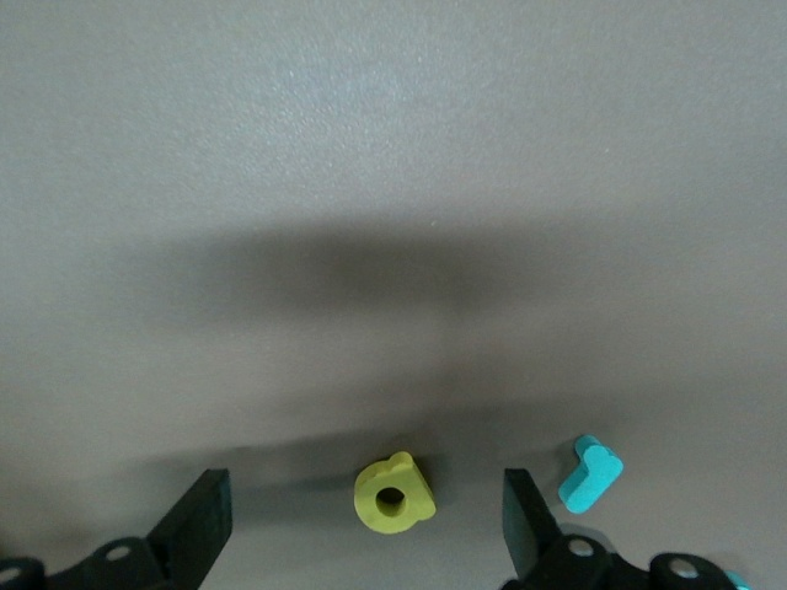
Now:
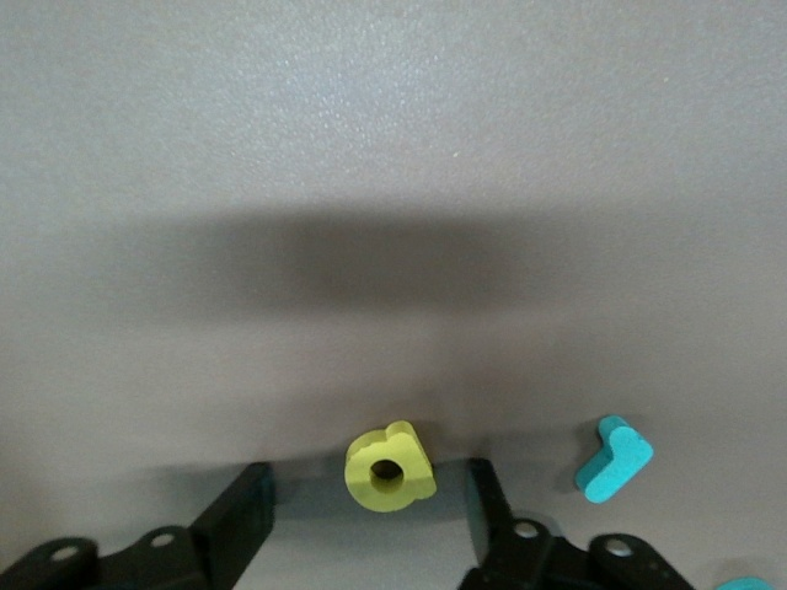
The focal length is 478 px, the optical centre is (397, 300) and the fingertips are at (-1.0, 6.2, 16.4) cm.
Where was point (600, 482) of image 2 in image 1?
[579, 495]
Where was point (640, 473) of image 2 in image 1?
[612, 486]
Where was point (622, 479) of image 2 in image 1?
[598, 492]
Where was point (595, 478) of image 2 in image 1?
[575, 492]
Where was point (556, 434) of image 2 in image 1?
[539, 452]
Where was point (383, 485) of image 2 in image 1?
[388, 509]
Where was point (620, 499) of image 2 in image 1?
[597, 509]
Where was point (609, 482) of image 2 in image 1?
[586, 494]
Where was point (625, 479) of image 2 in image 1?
[600, 492]
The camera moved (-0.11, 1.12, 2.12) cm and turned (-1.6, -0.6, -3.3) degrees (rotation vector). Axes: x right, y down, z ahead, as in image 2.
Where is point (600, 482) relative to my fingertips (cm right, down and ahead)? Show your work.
Match in image 1: (579, 495)
Lens distortion: small
Without the rotation = (579, 495) rotated by (1.6, 0.6, 3.3) degrees = (572, 491)
Parallax in x = 572 − 600 = -28 px
Pixels from centre = 572 − 397 = 175 px
Depth = (focal length × move right − pixels from centre × move ahead) ÷ parallax = (478 × (-0.11) − 175 × 2.12) ÷ (-28) = (-52.58 − 371) ÷ (-28) = -423.58 ÷ (-28) = 15.1 cm
Right of the camera = (x − centre x) × depth ÷ focal length = (600 − 397) × 15.1 ÷ 478 = 6.4 cm
Down from the camera = (y − centre y) × depth ÷ focal length = (482 − 300) × 15.1 ÷ 478 = 5.7 cm
Offset = (right, down, depth) − fingertips = (6.4, 5.7, 15.1) − (-1.0, 6.2, 16.4) = (7.4, -0.5, -1.3) cm
Between the fingers? no
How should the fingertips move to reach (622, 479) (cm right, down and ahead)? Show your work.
Match in image 1: (598, 492)
Lens distortion: small
Without the rotation = (598, 492) rotated by (1.6, 0.6, 3.3) degrees = (591, 489)
Parallax in x = 591 − 622 = -31 px
Pixels from centre = 591 − 397 = 194 px
Depth = (focal length × move right − pixels from centre × move ahead) ÷ parallax = (478 × (-0.11) − 194 × 2.12) ÷ (-31) = (-52.58 − 411.28) ÷ (-31) = -463.86 ÷ (-31) = 15.0 cm
Right of the camera ≈ 7.2 cm
Down from the camera ≈ 5.7 cm
Offset = (right, down, depth) − fingertips = (7.2, 5.7, 15.0) − (-1.0, 6.2, 16.4) = (8.2, -0.5, -1.4) cm
Between the fingers? no
